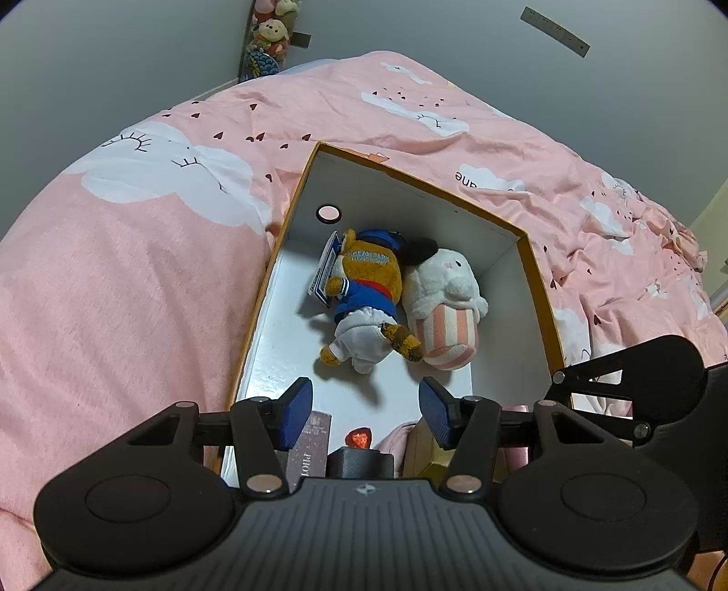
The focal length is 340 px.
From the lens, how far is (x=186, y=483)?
5.3 centimetres

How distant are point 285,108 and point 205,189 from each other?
0.30 metres

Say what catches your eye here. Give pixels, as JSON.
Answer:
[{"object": "open orange-rimmed storage box", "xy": [455, 193]}]

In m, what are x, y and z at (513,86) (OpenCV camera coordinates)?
(0.829, -1.203, 1.464)

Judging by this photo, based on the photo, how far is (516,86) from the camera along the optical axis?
1.46m

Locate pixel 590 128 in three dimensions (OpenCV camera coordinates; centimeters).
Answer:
(133.1, -102.6, 146.5)

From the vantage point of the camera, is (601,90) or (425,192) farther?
(601,90)

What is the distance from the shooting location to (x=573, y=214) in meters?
0.52

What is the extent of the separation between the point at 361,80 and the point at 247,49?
140.2cm

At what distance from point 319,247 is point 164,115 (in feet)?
0.84

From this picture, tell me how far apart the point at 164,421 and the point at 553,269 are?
0.47 meters

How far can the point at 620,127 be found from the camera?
137.3 cm

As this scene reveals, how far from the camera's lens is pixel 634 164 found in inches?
58.37

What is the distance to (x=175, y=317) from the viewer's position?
0.546 feet

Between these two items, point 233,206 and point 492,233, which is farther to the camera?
point 492,233

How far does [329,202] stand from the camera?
0.30 metres

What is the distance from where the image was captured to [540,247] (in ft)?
1.27

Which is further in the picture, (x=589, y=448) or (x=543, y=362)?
(x=543, y=362)
